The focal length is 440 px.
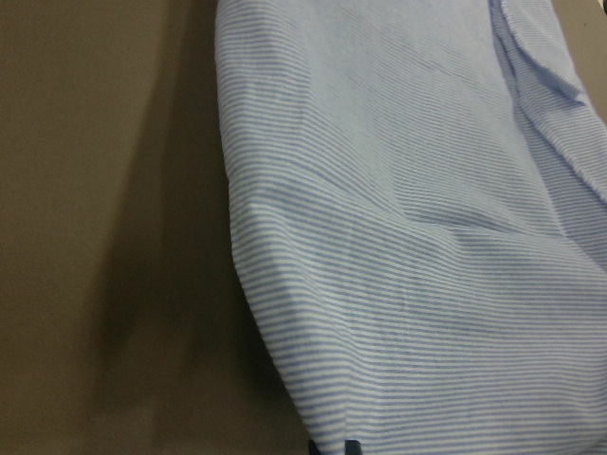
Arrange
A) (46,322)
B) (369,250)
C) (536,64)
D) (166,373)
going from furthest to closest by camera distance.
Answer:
(536,64), (369,250), (166,373), (46,322)

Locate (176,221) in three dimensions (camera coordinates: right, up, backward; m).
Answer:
(-0.052, 0.004, -0.180)

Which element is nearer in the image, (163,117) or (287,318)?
(287,318)

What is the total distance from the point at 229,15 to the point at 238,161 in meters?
0.074

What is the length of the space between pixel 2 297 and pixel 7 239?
19 mm

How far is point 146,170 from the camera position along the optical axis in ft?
0.578

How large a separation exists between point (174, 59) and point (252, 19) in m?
0.039

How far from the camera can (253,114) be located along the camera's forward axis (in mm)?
179

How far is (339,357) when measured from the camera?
0.148 m

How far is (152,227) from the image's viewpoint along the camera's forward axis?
0.570 ft

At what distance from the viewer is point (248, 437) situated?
0.185 metres

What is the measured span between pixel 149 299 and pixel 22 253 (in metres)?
0.045

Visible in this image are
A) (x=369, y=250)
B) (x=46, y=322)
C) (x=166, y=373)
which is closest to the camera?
(x=46, y=322)

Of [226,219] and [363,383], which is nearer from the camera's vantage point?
[363,383]

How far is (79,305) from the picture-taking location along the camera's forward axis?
0.505 feet

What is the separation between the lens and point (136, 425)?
16.0cm

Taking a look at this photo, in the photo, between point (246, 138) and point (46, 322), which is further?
point (246, 138)

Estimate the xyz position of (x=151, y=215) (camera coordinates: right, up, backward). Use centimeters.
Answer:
(-6.0, 0.6, -17.4)

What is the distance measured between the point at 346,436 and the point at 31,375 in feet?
0.359

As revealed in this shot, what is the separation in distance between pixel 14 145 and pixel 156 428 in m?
0.113

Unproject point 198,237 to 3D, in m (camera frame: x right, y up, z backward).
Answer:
(-0.044, -0.003, -0.185)

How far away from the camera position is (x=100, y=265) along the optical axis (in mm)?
160

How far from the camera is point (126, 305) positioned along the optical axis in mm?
163
